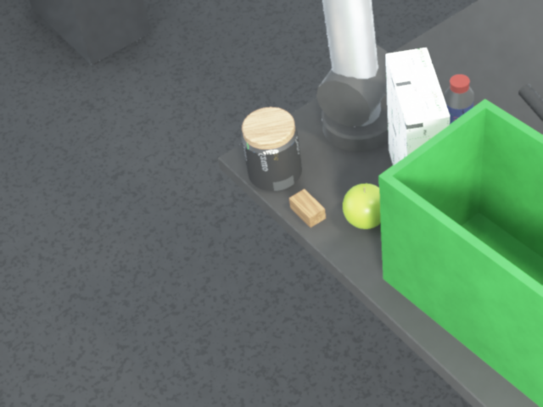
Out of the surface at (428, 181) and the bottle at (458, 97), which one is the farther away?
the bottle at (458, 97)
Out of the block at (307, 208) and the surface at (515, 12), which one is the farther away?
the surface at (515, 12)
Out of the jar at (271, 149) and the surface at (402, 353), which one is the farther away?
the surface at (402, 353)
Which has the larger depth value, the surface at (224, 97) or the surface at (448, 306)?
the surface at (224, 97)
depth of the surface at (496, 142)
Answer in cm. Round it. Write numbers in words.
one hundred forty-one centimetres
